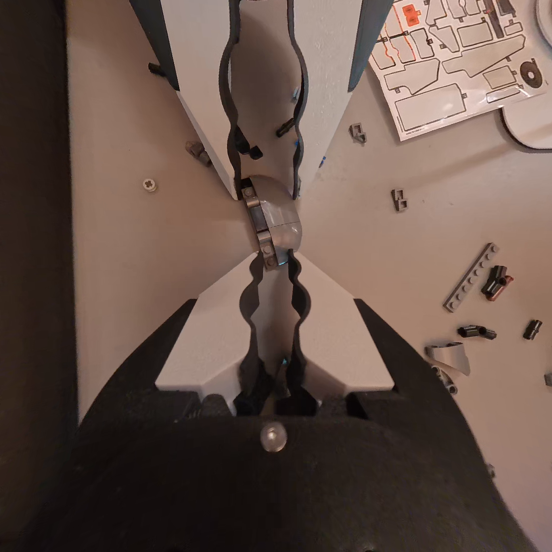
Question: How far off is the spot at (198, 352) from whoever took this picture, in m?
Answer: About 0.072 meters from the camera.

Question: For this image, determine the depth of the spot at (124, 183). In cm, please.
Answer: Looks like 15.3 centimeters.

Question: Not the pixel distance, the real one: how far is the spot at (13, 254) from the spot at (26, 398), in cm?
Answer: 7.6 centimeters or so.

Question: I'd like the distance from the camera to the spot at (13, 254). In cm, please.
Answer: The camera is 12.4 centimeters from the spot at (13, 254).

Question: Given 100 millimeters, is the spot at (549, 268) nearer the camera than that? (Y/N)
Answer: N

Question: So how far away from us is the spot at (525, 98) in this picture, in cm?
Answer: Roughly 19.1 centimeters from the viewpoint.

